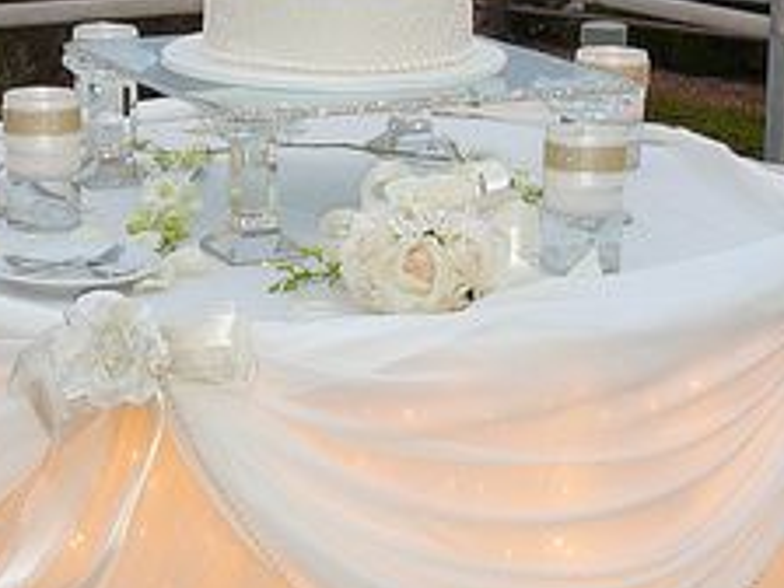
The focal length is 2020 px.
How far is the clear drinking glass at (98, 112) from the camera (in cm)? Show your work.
Opposite edges: (101, 20), (100, 188)
True size ≈ 29.6 cm
Apparent size = √((101 − 100)² + (188 − 20)²) = 168 px
Depth = focal length × true size ÷ apparent size = 2020 × 29.6 ÷ 168 = 355.9 cm
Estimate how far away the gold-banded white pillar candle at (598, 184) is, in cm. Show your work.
Opposite edges: (583, 70), (572, 271)
True size ≈ 29.2 cm
Apparent size = √((583 − 572)² + (271 − 70)²) = 201 px
Depth = focal length × true size ÷ apparent size = 2020 × 29.2 ÷ 201 = 293.5 cm
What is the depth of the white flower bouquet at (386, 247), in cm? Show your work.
Opposite edges: (284, 265), (515, 269)
True size ≈ 30.8 cm
Apparent size = √((515 − 284)² + (269 − 265)²) = 231 px
Depth = focal length × true size ÷ apparent size = 2020 × 30.8 ÷ 231 = 269.3 cm
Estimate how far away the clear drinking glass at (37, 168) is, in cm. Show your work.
Opposite edges: (41, 86), (45, 232)
True size ≈ 21.9 cm
Apparent size = √((45 − 41)² + (232 − 86)²) = 146 px
Depth = focal length × true size ÷ apparent size = 2020 × 21.9 ÷ 146 = 303.0 cm
